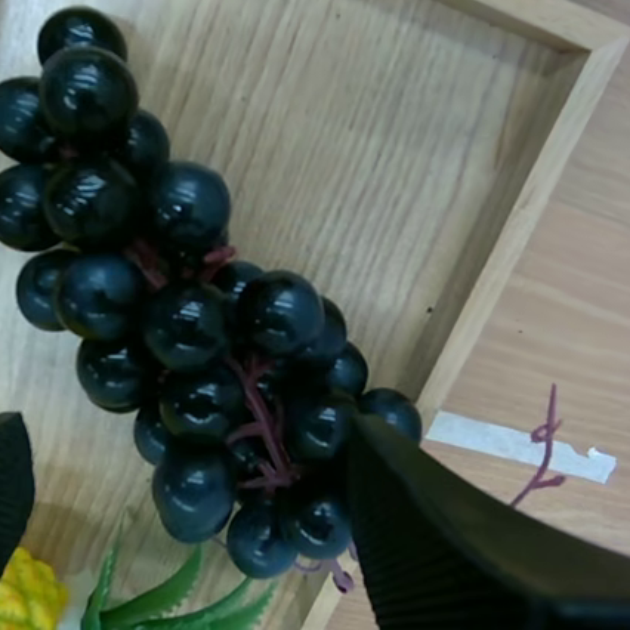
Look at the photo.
width of the grape seen at (179, 321) (millimeters) ... 19
